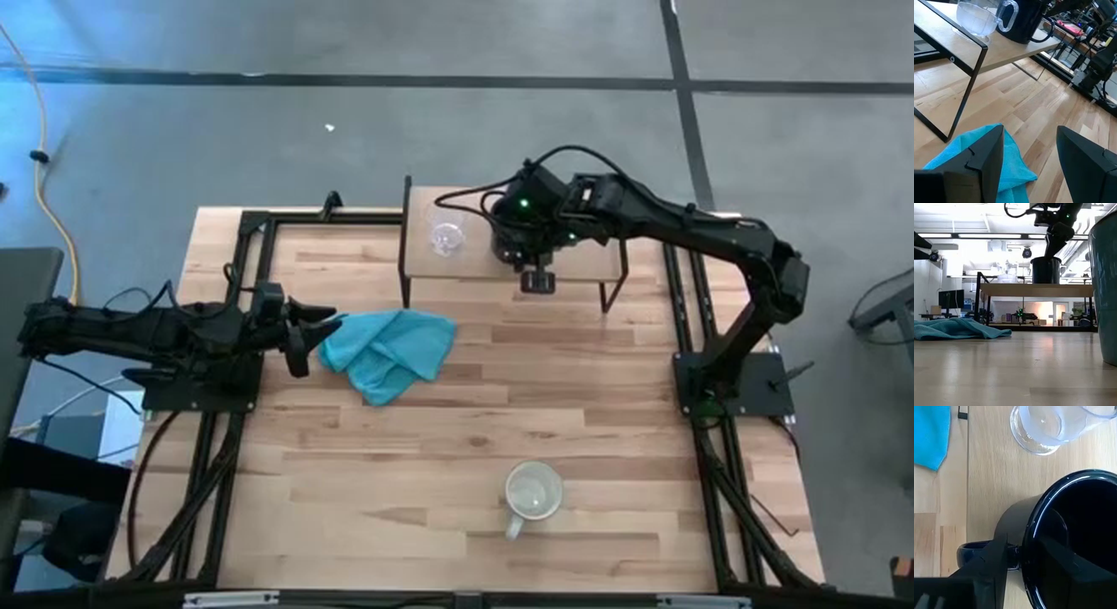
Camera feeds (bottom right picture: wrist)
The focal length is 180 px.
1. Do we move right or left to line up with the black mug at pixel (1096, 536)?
right
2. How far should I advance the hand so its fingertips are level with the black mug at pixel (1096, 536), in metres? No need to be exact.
0.04 m
